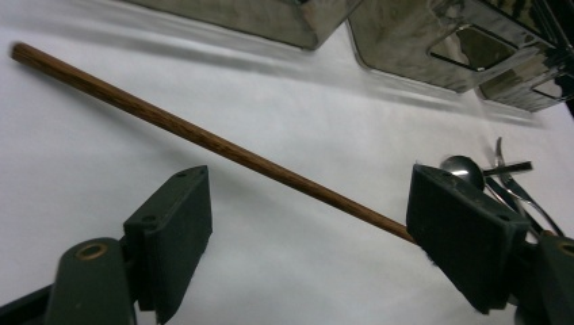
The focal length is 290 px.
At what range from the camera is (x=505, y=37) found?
20.6 cm

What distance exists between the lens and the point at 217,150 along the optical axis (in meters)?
0.124

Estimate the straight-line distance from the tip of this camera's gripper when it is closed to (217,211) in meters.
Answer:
0.043

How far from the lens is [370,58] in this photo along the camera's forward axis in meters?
0.213

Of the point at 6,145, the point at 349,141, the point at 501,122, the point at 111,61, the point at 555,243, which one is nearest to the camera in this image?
the point at 555,243

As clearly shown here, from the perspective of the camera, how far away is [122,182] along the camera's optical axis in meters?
0.111

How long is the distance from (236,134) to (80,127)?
63 mm

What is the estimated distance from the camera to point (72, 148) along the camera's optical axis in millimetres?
106

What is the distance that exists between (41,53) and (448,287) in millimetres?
242

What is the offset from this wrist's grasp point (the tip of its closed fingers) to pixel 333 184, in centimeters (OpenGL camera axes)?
(1.7, -0.5, -5.2)

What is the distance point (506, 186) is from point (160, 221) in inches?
12.42

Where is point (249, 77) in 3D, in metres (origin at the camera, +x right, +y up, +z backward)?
(-0.020, 0.047, -0.161)

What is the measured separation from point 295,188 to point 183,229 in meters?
0.079

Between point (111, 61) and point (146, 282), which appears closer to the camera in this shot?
point (146, 282)

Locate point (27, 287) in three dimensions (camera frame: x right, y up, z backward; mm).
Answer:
(-78, -37, -88)

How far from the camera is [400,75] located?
23.7 cm

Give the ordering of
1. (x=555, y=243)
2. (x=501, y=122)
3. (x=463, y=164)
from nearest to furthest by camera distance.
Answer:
(x=555, y=243) < (x=463, y=164) < (x=501, y=122)

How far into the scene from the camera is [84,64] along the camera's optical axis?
0.118m

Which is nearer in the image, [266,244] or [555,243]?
[555,243]

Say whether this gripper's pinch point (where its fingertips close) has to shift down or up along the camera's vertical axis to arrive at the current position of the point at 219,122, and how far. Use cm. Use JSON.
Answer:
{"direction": "up", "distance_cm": 2.7}

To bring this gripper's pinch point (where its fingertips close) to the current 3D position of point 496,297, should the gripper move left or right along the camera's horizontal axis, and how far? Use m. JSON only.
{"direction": "right", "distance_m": 0.039}

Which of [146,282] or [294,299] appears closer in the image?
[146,282]

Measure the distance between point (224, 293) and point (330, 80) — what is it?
0.473 feet

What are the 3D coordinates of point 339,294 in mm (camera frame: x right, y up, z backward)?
(25, -64, -143)

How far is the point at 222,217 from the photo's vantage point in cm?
12.6

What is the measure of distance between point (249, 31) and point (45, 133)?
0.362 ft

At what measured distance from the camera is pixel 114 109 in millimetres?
118
